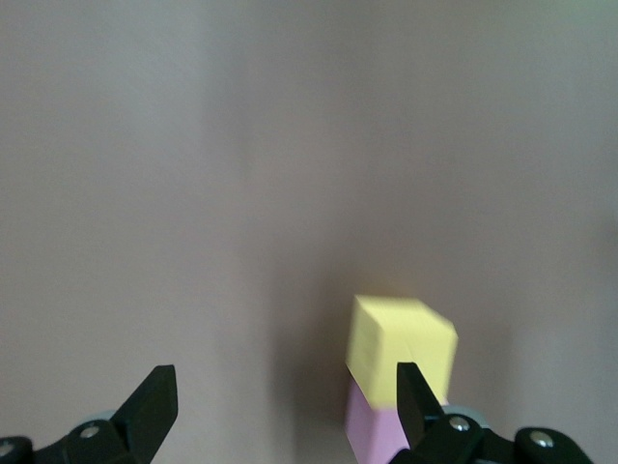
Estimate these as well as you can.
Q: What depth does the camera see the surface at [82, 403] at?
(A) 30cm
(B) 13cm
(C) 19cm
(D) 8cm
A: (A) 30cm
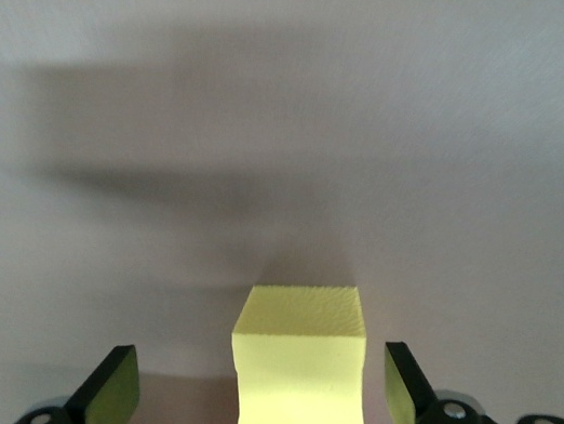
Q: What depth does the camera see the surface at [211, 264] at?
(A) 13cm
(B) 7cm
(C) 25cm
(D) 4cm
A: (C) 25cm
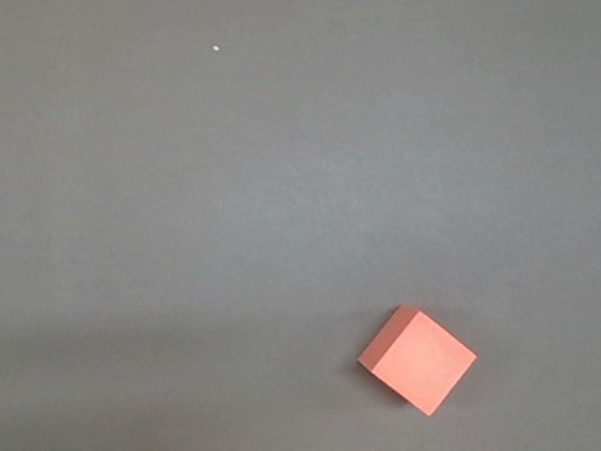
Q: What depth does the camera see the surface at [324, 362] at?
(A) 60cm
(B) 28cm
(C) 130cm
(D) 284cm
A: (A) 60cm
